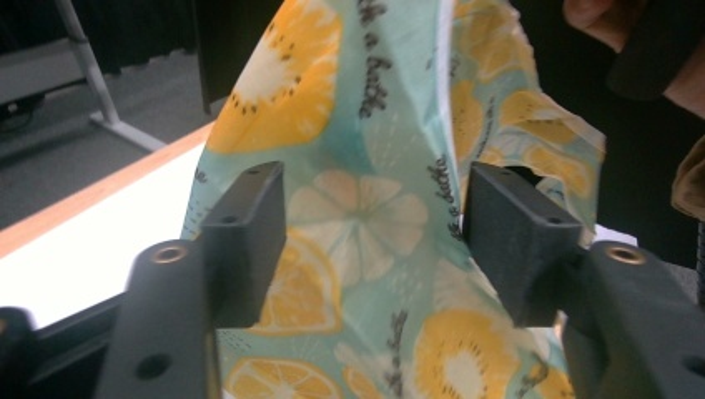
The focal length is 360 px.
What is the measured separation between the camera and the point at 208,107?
1.383m

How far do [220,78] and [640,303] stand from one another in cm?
149.3

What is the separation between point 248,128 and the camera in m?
0.124

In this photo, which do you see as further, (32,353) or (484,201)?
(484,201)

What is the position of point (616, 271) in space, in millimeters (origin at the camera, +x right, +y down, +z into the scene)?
(49, 13, 67)

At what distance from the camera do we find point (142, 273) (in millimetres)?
69

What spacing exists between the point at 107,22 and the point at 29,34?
0.371 metres

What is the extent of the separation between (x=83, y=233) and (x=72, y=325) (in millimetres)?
343

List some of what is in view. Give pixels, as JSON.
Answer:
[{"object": "printed fabric", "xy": [374, 206]}]

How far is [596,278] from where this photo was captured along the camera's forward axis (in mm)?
67

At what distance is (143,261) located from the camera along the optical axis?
0.072 meters

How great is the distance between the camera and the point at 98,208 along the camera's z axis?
369 millimetres

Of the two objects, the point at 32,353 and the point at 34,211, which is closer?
the point at 32,353

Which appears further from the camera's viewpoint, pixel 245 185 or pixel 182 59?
pixel 182 59

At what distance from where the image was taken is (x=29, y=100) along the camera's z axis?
1666 millimetres

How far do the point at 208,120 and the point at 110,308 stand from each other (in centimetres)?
182.2

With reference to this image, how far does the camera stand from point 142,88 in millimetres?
1933

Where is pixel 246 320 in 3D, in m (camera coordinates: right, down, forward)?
(-0.025, 0.029, 0.086)
